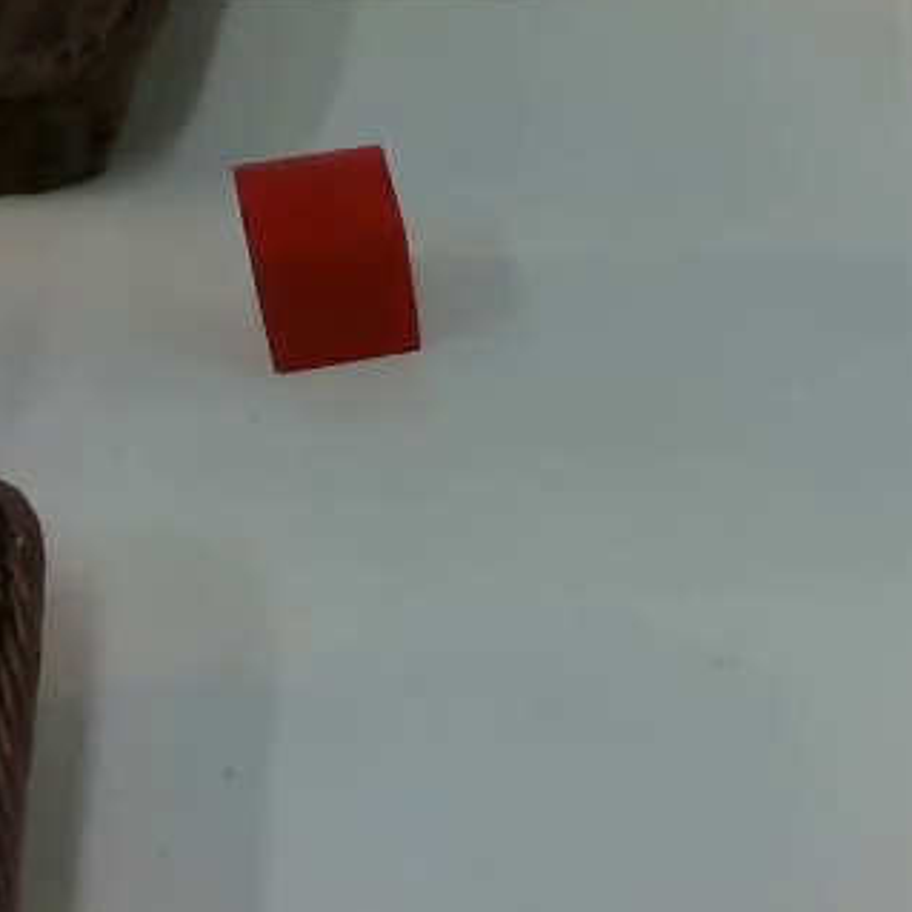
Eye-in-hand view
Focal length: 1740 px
Does the red cube stretch wider than 30 millimetres? Write 1 for yes and 0 for no. 1
What distance is the red cube from the camera at? Tell me briefly. Somewhere near 535 millimetres.
